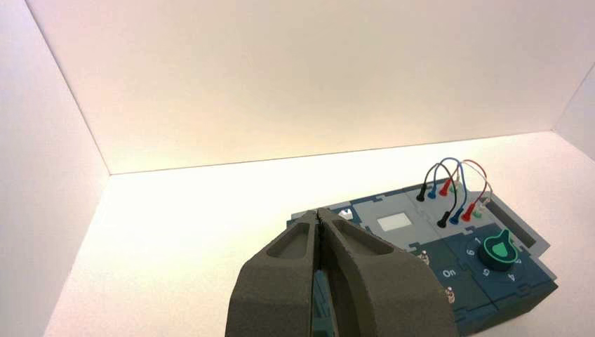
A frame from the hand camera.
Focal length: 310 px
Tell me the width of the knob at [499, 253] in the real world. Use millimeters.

48 mm

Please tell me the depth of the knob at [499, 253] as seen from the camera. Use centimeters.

39.9 cm

